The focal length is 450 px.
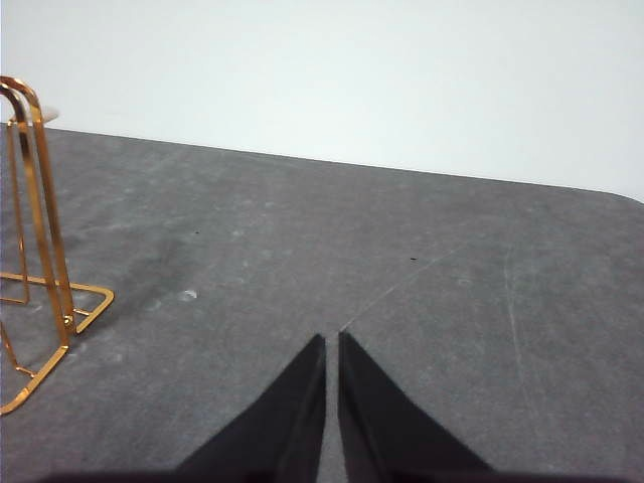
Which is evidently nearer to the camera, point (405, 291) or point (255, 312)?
point (255, 312)

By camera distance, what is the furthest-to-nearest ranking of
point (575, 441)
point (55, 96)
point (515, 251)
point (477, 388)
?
point (55, 96), point (515, 251), point (477, 388), point (575, 441)

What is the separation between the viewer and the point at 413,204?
60.4 cm

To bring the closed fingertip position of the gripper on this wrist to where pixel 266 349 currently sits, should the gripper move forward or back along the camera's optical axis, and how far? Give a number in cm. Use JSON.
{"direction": "forward", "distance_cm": 20.7}

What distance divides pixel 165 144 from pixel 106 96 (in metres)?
0.119

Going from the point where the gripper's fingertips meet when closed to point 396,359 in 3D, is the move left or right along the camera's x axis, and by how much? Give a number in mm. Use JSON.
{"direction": "right", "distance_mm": 48}

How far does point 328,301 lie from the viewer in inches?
15.35

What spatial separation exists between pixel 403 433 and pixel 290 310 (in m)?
0.303

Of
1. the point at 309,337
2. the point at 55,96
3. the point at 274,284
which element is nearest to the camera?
the point at 309,337

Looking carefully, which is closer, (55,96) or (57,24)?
(57,24)

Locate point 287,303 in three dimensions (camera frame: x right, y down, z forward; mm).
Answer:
(-36, 53, 381)

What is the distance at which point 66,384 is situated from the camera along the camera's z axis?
28.5 cm

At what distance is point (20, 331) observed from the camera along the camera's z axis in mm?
321

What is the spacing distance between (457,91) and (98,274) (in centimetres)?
54.3

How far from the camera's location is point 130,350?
1.038ft

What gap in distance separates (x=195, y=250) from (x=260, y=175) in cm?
22.2

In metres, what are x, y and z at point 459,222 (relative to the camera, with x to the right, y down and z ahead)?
(0.160, -0.021, 0.564)

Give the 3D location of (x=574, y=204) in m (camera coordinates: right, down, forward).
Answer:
(0.354, -0.051, 0.662)

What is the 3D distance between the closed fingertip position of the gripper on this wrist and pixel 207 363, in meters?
0.214

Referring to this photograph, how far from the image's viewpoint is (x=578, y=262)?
0.502 m

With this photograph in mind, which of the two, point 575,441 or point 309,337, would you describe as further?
point 309,337

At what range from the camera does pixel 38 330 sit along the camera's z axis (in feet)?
1.063

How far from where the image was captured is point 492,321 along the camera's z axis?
388mm

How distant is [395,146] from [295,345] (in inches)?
18.26

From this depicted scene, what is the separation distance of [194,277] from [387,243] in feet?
0.685

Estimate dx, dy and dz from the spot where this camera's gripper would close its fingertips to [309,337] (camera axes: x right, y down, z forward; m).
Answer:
(-0.017, 0.045, 0.223)

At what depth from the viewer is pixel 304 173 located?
2.182ft
